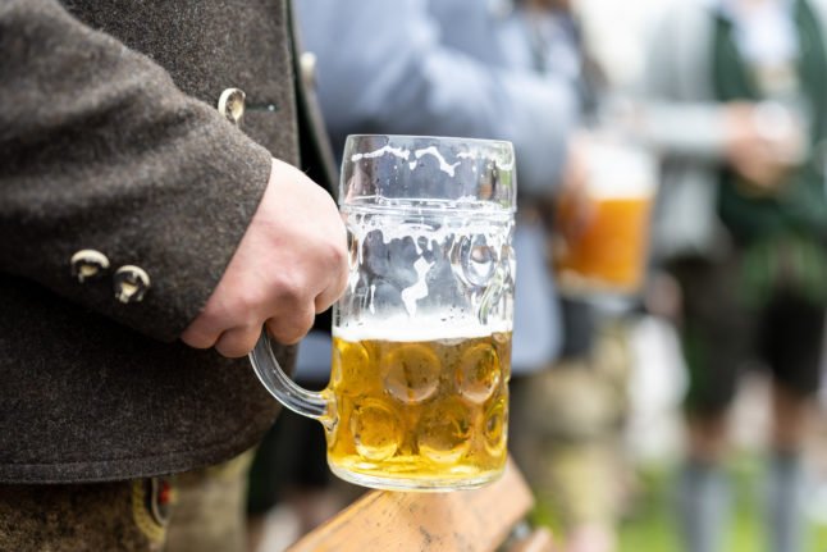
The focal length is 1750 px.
**Question:** closest to cam between the spot at (113, 277) and the spot at (246, 30)? Answer in a sentence.
**Answer:** Comparing the spot at (113, 277) with the spot at (246, 30), the nearer to the camera is the spot at (113, 277).

**Question:** Please tell me the depth of the glass beer stein @ (417, 315) as seen from the camera. Use a full sentence.
**Answer:** The camera's distance to the glass beer stein @ (417, 315) comes out to 97.2 centimeters.

**Question:** Estimate depth: the spot at (216, 162). Answer in a sentence.
**Answer:** The camera is separated from the spot at (216, 162) by 92.0 centimeters.

